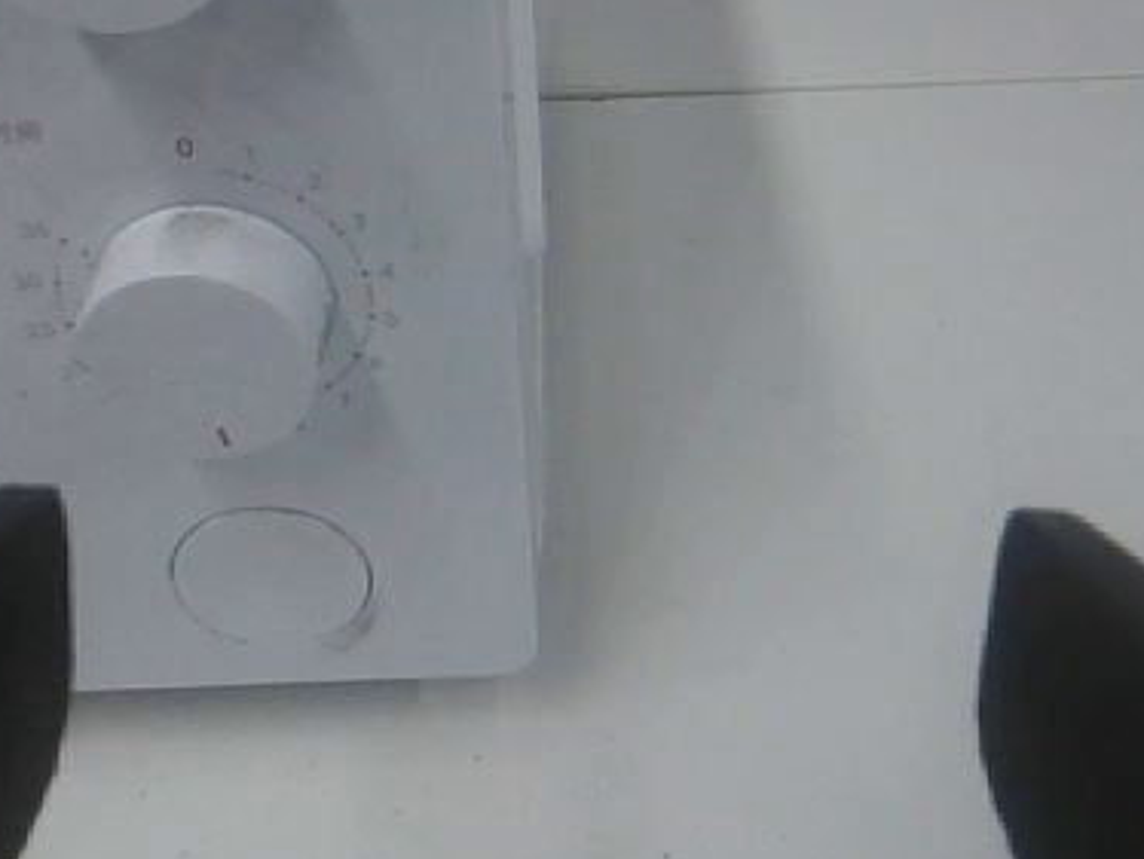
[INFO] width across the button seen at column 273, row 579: 3.6 cm
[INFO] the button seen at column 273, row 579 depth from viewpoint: 27.3 cm
